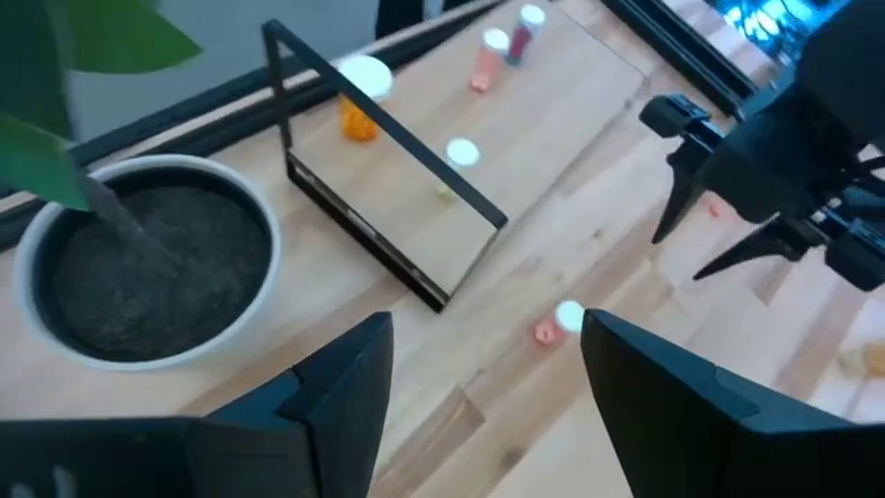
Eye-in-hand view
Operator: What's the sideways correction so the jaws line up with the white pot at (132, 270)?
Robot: 199 mm to the left
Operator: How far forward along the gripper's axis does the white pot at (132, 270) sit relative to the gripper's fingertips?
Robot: about 148 mm
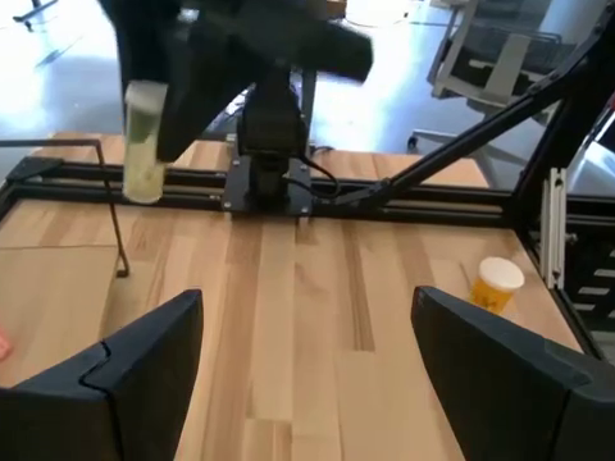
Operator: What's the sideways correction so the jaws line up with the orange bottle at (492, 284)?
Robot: 226 mm to the right
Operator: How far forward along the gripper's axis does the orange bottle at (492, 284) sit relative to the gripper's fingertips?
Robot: about 298 mm
